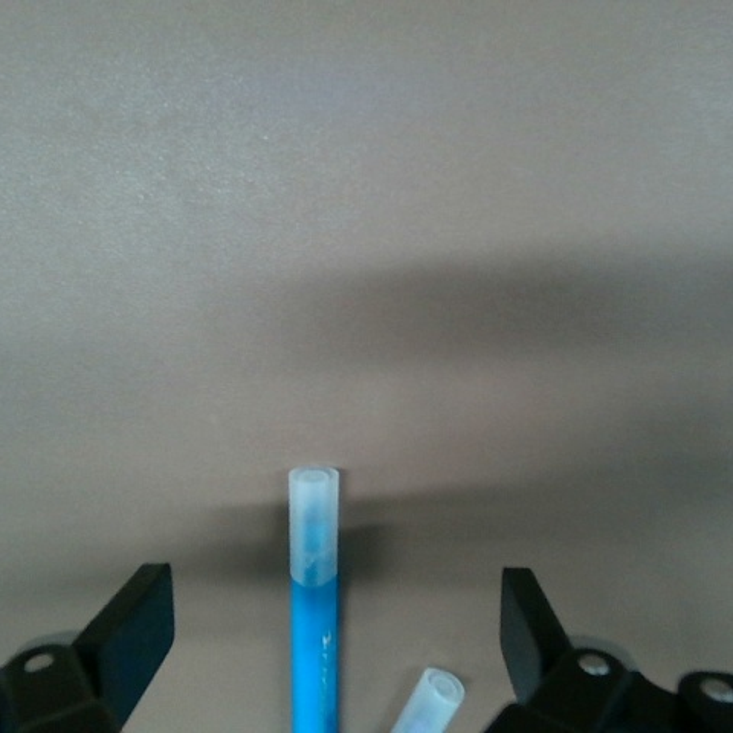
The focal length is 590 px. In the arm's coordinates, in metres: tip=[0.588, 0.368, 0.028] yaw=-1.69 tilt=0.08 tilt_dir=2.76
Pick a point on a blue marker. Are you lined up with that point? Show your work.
Blue marker: pixel (312, 481)
Going straight down, the gripper lands at: (351, 529)
Gap right in the picture ≈ -0.011 m
Gap up in the picture ≈ 0.020 m
Picture right, in the arm's axes = (cos(yaw), sin(yaw)) = (cos(-1.69), sin(-1.69)) = (-0.119, -0.993)
Picture up, in the arm's axes = (-sin(yaw), cos(yaw)) = (0.993, -0.119)
Move = gap right × picture right + gap up × picture up = -0.011 × (-0.119, -0.993) + 0.020 × (0.993, -0.119) = (0.021, 0.009) m
Target = tip + move = (0.588, 0.368) + (0.021, 0.009) = (0.609, 0.377) m
Length of the move = √(0.021² + 0.009²) = 0.023 m
Lined up (within 0.02 m)? 0.023 ≥ 0.02, so no
